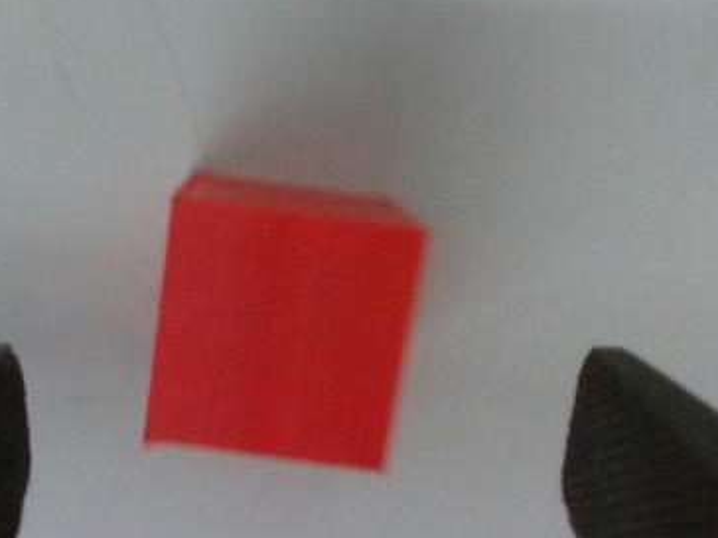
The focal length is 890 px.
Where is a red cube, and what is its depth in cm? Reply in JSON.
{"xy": [290, 284], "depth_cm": 17.1}
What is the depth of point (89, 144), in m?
0.219
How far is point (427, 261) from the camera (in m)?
0.224
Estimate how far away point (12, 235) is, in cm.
22.3
